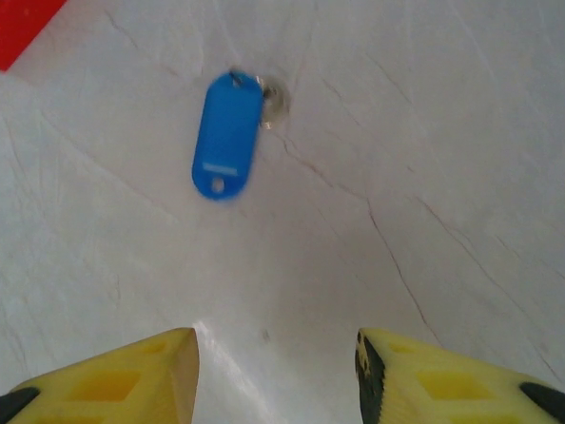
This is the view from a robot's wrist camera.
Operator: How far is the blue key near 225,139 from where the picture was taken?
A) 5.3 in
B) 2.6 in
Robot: A) 5.3 in
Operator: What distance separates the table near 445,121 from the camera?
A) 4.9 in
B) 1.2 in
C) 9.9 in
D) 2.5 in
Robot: A) 4.9 in
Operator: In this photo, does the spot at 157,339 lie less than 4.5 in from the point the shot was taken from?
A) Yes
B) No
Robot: A) Yes
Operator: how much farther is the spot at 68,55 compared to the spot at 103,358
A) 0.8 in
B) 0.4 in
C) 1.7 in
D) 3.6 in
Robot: D) 3.6 in
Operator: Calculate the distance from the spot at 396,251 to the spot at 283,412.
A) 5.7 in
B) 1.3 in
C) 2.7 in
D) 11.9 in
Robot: C) 2.7 in
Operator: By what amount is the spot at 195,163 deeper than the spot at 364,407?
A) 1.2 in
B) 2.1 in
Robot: B) 2.1 in
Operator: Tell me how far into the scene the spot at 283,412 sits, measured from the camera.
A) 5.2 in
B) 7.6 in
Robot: A) 5.2 in
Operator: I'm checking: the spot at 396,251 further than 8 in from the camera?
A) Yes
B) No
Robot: B) No
